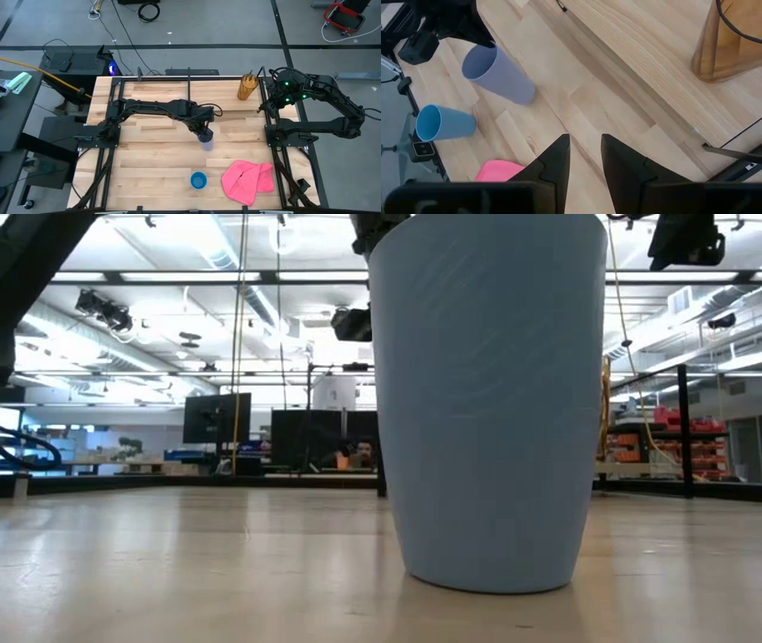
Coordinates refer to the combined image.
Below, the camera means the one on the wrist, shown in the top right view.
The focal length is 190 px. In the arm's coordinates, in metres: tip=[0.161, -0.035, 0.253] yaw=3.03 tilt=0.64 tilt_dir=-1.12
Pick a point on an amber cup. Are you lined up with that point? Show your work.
Amber cup: pixel (732, 41)
Where the gripper would land, going straight down: (629, 142)
Gap right in the picture ≈ 0.102 m
Gap up in the picture ≈ 0.082 m
Picture right, in the arm's axes = (cos(yaw), sin(yaw)) = (cos(3.03), sin(3.03)) = (-0.994, 0.111)
Picture up, in the arm's axes = (-sin(yaw), cos(yaw)) = (-0.111, -0.994)
Move = gap right × picture right + gap up × picture up = 0.102 × (-0.994, 0.111) + 0.082 × (-0.111, -0.994) = (-0.110, -0.070) m
New position = tip + move = (0.161, -0.035) + (-0.110, -0.070) = (0.051, -0.105) m
Distance to move = √((-0.110)² + (-0.070)²) = 0.130 m
Lined up (within 0.02 m)? 0.130 ≥ 0.02, so no
